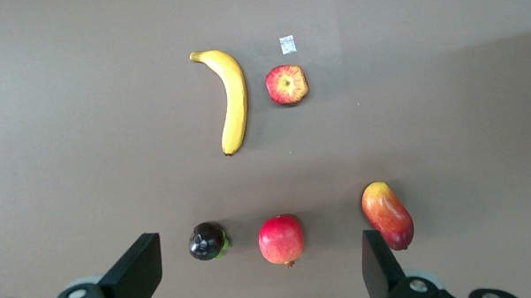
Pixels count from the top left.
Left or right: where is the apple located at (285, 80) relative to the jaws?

right

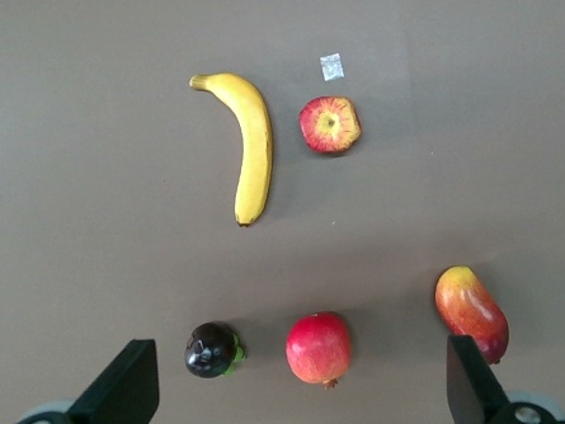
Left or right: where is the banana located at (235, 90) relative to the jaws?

left

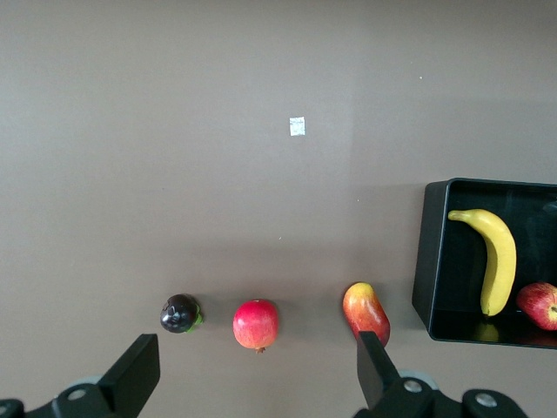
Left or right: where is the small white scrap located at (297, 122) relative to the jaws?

right

